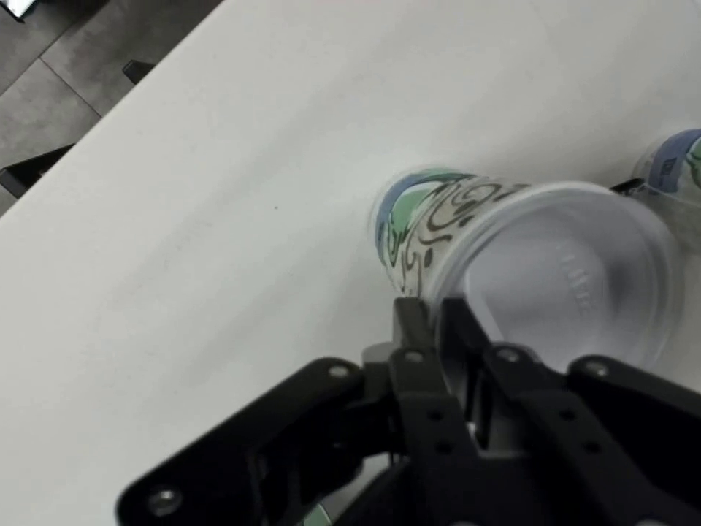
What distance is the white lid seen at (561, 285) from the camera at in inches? 7.5in
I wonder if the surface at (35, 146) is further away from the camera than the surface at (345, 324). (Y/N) Y
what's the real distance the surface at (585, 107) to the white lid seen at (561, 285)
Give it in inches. 5.3in
